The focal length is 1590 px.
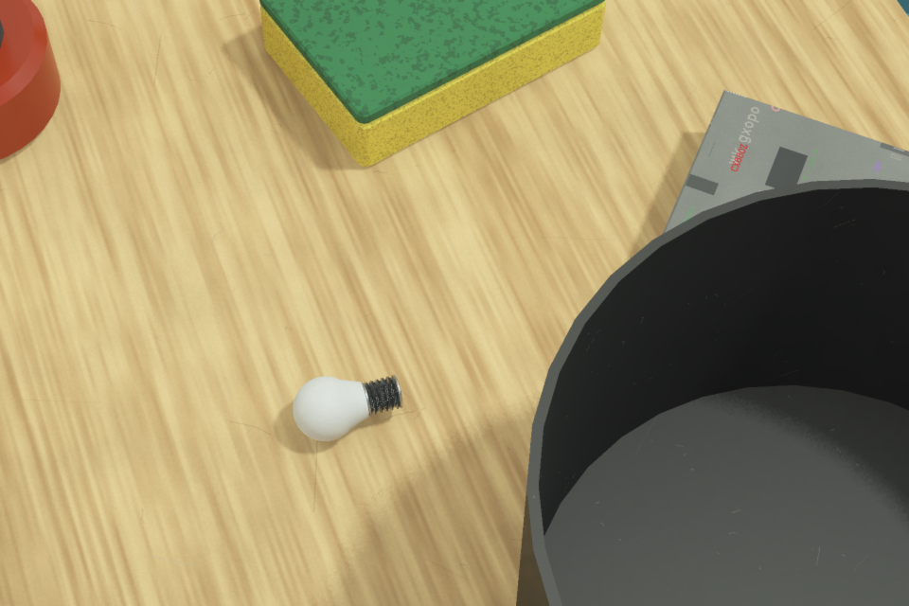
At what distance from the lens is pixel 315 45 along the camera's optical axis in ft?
1.916

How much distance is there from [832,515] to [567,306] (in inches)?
4.62

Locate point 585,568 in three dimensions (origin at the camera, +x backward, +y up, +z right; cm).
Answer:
(-50.8, -8.5, 4.2)

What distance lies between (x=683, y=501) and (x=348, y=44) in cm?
20.7

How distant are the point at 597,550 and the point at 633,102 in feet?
0.625

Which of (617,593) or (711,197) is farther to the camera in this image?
(711,197)

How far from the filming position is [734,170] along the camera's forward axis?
566mm

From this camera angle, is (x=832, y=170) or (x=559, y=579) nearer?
(x=559, y=579)

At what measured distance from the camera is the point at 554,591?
38.6 centimetres

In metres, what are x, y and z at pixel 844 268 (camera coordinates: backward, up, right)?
(-0.487, 0.011, 0.120)

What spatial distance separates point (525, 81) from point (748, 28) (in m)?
0.097

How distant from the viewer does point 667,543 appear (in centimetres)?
51.3

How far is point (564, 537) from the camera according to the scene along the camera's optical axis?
0.513m

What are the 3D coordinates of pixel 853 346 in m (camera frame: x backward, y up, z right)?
(-0.522, -0.014, 0.131)

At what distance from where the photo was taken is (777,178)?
1.853 ft

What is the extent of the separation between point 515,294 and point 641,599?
0.401 ft

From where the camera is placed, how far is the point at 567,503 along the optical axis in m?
0.520

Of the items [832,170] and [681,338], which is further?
[832,170]

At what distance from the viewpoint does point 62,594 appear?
503 millimetres

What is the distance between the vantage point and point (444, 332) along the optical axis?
1.830ft

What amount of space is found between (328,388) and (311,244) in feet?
0.247
